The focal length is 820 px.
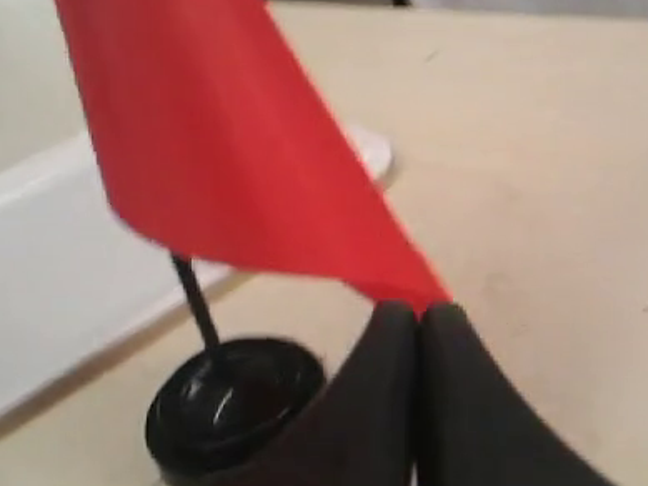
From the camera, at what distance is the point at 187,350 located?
1.128 ft

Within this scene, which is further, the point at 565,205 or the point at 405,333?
the point at 565,205

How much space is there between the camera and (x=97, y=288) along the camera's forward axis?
394mm

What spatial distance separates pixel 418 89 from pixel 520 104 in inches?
2.68

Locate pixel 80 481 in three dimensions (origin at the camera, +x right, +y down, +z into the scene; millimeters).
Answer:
(-82, 81, 302)

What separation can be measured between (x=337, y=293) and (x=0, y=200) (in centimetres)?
23.6

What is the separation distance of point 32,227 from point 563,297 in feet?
0.93

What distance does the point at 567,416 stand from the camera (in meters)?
0.27

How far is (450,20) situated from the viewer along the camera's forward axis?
55.9 centimetres

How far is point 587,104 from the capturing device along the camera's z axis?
16.90 inches

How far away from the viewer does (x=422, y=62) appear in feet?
1.69

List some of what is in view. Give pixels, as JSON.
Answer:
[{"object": "pennant", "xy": [202, 92]}]

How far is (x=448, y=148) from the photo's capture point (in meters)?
0.42

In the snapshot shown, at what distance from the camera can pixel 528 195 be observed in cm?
37.4

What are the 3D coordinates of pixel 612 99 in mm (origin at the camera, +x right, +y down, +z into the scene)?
(155, -77, 427)

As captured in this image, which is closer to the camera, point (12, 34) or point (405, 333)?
point (405, 333)

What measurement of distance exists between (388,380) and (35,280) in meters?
0.35

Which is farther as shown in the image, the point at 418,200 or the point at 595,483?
the point at 418,200
